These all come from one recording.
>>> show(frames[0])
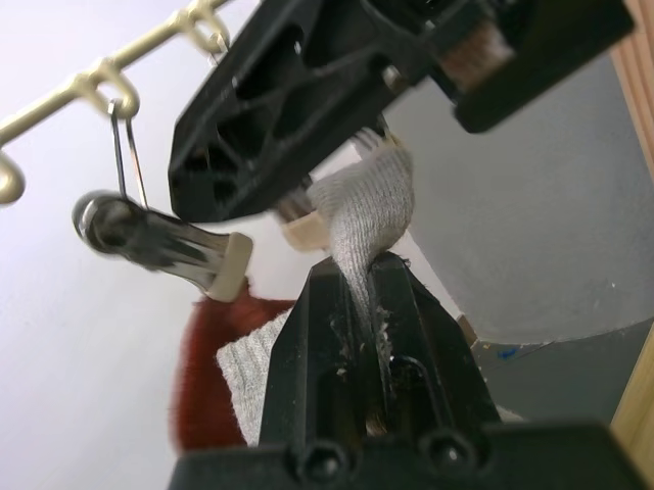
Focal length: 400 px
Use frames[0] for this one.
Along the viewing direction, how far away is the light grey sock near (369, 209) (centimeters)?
9.3
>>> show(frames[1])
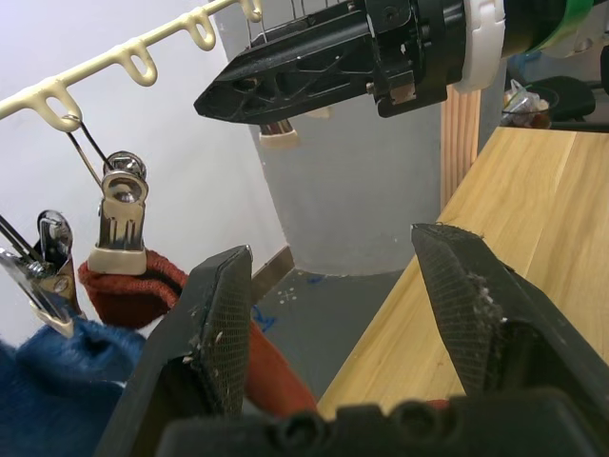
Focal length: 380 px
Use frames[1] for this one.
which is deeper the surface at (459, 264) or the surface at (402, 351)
surface at (402, 351)
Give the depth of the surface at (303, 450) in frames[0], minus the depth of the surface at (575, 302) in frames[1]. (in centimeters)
-27.9
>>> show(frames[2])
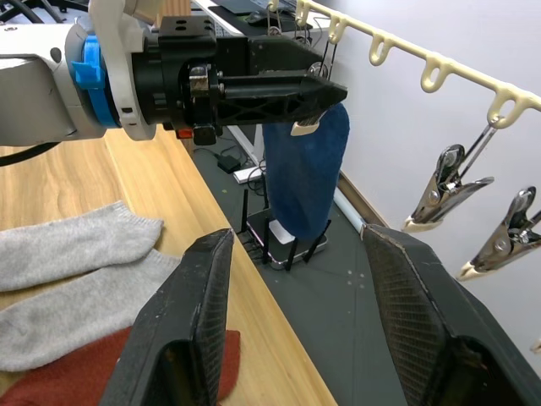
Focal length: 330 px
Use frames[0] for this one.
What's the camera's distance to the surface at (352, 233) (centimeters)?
9.1
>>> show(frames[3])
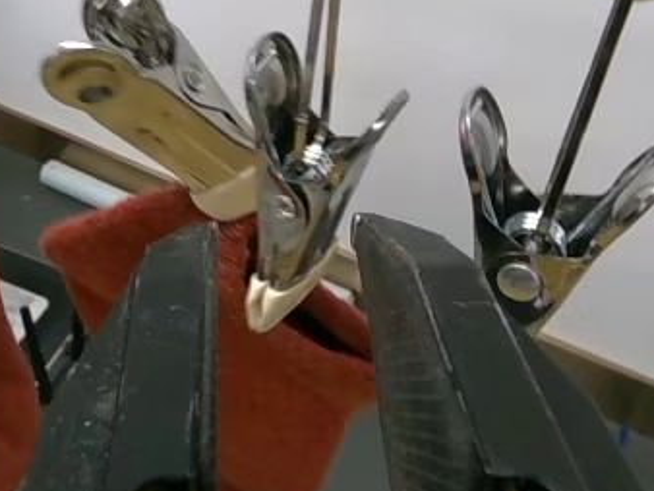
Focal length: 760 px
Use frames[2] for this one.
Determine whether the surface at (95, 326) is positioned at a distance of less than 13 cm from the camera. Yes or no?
No.
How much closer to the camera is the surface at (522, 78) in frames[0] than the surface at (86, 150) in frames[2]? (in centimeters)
41.1
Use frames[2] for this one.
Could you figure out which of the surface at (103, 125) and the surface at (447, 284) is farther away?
surface at (103, 125)
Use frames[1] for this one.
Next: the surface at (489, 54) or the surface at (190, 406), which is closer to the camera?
surface at (190, 406)
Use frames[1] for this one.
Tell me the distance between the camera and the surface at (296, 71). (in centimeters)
14.0
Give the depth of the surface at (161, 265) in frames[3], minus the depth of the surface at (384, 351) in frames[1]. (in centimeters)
-24.6
